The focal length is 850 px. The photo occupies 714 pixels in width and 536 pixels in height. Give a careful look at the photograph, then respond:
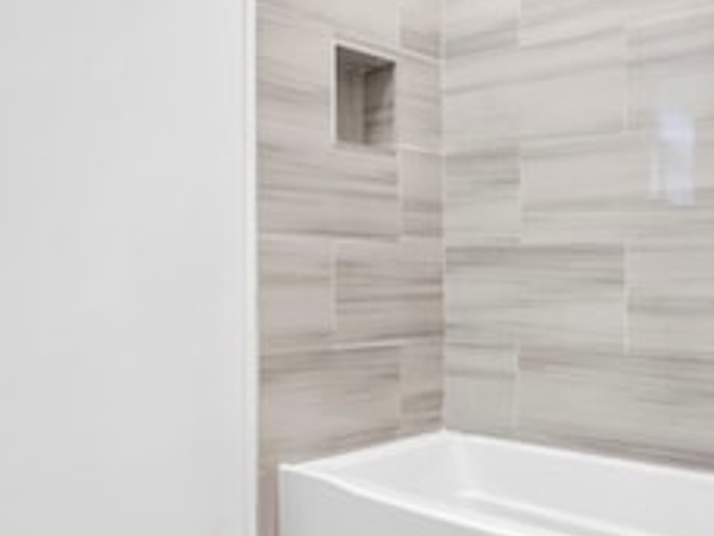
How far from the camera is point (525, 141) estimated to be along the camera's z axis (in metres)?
2.73

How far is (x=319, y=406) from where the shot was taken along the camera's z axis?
2.45 meters

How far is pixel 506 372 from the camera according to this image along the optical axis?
277cm

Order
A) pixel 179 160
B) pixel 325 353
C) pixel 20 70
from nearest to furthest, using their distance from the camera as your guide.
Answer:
1. pixel 20 70
2. pixel 179 160
3. pixel 325 353

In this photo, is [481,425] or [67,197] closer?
[67,197]

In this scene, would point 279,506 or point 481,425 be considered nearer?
point 279,506

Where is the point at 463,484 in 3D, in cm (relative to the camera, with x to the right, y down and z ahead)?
(32, 70, 277)

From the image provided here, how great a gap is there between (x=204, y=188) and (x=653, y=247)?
1244 millimetres

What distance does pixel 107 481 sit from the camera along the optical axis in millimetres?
1906

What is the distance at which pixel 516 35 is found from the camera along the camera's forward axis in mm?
2750

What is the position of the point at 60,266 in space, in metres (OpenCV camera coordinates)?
(-0.67, 0.00, 1.81)

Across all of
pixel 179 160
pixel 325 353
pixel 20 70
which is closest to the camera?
pixel 20 70

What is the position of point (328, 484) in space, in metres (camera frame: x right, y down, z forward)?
(-0.09, 0.57, 2.21)

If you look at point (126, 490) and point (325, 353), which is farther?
point (325, 353)

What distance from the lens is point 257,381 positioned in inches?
89.3

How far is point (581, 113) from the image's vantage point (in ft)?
8.60

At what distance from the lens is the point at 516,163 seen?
2744mm

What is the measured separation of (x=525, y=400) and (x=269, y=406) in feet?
2.82

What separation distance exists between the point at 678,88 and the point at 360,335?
1.09 metres

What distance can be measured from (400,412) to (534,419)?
1.32 ft

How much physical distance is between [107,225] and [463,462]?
1.45 meters

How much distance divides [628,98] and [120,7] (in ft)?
4.68

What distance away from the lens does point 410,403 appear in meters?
2.76
